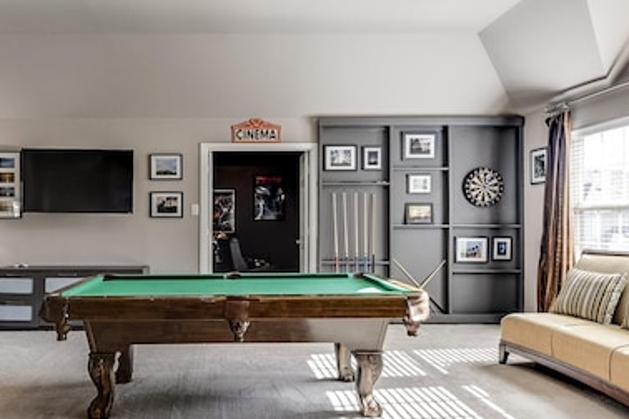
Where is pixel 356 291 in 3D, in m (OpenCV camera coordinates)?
(0.24, 0.50, 3.34)

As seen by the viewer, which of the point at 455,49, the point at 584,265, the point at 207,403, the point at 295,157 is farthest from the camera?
the point at 295,157

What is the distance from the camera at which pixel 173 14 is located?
4.83 metres

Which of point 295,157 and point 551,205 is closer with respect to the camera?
point 551,205

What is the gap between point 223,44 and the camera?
18.2 ft

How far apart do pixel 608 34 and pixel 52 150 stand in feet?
18.1

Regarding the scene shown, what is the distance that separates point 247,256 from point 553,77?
517 cm

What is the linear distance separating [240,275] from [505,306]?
397 centimetres

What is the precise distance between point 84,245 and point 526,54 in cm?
513

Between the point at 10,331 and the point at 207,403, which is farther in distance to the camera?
the point at 10,331

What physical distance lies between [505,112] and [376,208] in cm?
182

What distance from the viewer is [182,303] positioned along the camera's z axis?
113 inches

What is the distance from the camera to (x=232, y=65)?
575 cm

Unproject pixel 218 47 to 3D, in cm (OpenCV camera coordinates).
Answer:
(-101, -169, 556)

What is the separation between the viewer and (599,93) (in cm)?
531

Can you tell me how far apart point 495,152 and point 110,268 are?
4690 millimetres

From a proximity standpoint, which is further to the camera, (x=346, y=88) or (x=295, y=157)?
(x=295, y=157)

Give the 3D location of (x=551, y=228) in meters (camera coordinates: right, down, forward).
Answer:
(2.32, 0.20, 5.84)

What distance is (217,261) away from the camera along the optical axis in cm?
887

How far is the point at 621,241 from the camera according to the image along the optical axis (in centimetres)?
537

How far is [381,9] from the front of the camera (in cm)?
502

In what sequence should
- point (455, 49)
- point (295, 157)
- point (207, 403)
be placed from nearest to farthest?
point (207, 403)
point (455, 49)
point (295, 157)

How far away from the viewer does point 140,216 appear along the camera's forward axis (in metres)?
6.13
